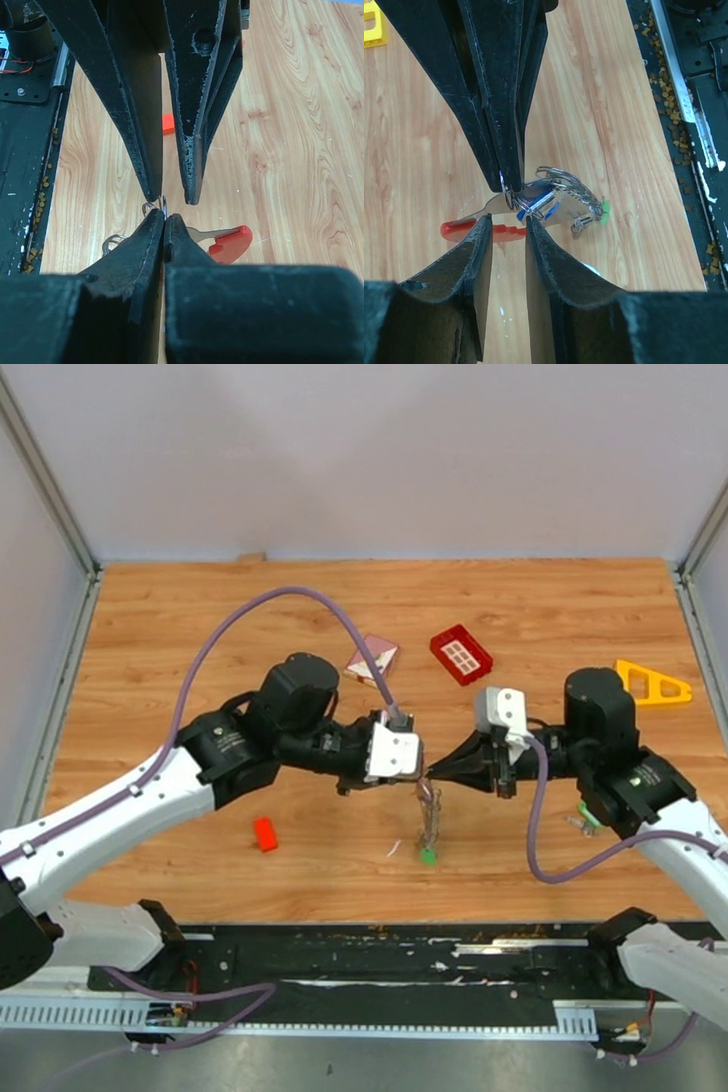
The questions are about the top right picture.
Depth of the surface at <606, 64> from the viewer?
Estimated at 16.2 inches.
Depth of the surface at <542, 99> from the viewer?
Estimated at 16.4 inches.
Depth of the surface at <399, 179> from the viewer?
Estimated at 17.0 inches.
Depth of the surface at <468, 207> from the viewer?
Estimated at 15.8 inches.
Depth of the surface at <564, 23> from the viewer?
Estimated at 17.2 inches.
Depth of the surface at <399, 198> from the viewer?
Estimated at 16.7 inches.
